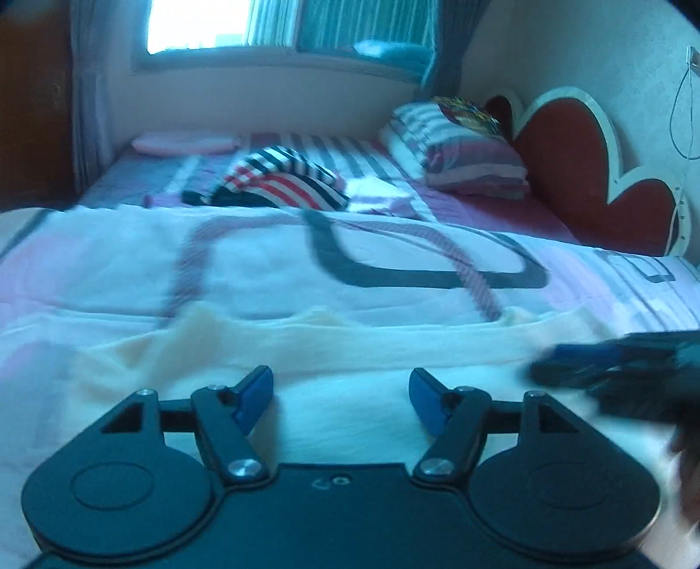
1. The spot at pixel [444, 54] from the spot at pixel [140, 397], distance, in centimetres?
191.1 centimetres
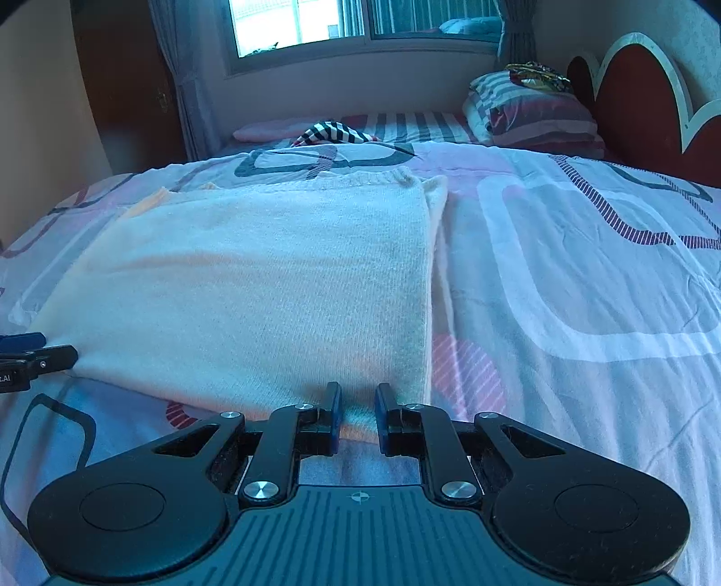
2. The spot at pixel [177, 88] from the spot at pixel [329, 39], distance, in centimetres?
93.8 centimetres
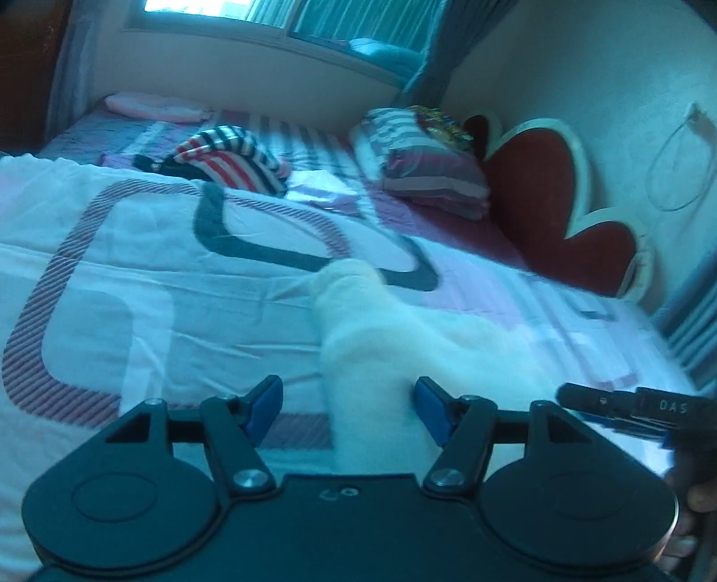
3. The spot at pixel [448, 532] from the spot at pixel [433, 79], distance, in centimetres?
193.2 centimetres
